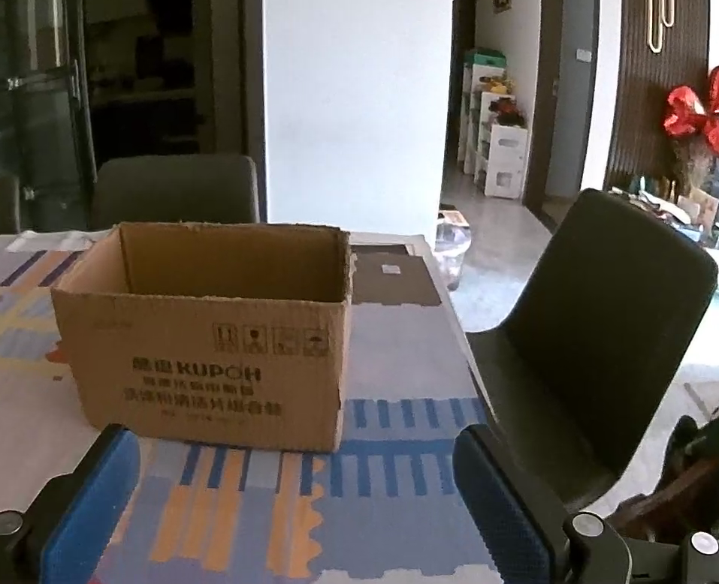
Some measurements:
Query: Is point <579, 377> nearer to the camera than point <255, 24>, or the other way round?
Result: Point <579, 377>.
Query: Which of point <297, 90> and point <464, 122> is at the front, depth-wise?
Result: Point <297, 90>.
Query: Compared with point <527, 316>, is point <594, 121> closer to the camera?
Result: No.
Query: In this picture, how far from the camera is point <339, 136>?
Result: 1.45 metres.
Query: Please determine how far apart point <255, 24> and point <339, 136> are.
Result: 0.46 metres.
